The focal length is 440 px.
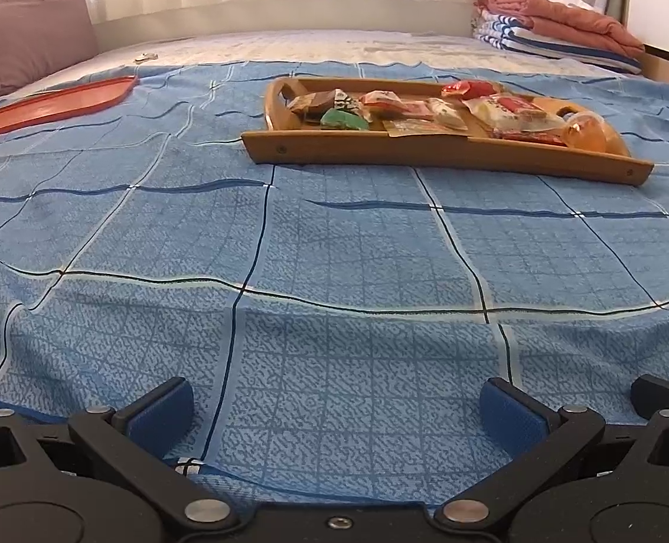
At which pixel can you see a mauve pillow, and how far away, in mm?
[23,28], 978 mm

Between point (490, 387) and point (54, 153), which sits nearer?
point (490, 387)

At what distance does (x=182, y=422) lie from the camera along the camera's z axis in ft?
0.413

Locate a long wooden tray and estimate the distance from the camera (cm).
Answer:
(436, 156), 33.7 cm

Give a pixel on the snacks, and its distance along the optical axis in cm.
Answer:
[424, 108], 44.5 cm

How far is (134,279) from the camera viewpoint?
0.204 metres

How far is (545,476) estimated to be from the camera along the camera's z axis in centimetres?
6.6

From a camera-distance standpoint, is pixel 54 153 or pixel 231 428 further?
pixel 54 153

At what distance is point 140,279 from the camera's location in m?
0.204

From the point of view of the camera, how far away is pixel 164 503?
60mm

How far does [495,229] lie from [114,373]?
8.76 inches

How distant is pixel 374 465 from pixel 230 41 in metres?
1.409

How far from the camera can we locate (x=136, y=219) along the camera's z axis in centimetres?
25.6

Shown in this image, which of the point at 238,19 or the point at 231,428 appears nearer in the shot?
the point at 231,428

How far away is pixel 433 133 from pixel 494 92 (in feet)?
0.711

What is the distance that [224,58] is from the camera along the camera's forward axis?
0.900 metres

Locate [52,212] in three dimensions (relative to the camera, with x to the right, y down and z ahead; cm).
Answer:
(-20.5, -4.3, 27.1)

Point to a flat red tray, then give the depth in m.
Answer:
[41, 108], 0.613 m

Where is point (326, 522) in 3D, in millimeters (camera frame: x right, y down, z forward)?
(-1, 38, 59)

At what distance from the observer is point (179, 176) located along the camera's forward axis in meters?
0.307

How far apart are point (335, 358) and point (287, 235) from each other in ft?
0.315
